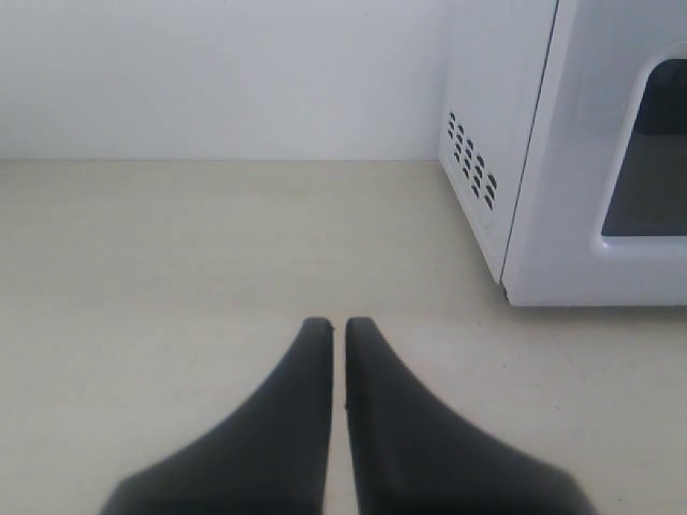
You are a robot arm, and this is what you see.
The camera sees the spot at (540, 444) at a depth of 0.311 meters.
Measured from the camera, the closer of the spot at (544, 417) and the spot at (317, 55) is the spot at (544, 417).
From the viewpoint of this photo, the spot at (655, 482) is 0.293 meters away.
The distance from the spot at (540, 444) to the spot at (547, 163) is 0.167 meters.
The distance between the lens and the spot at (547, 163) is 0.324 meters.
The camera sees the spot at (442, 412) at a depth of 0.072 meters.
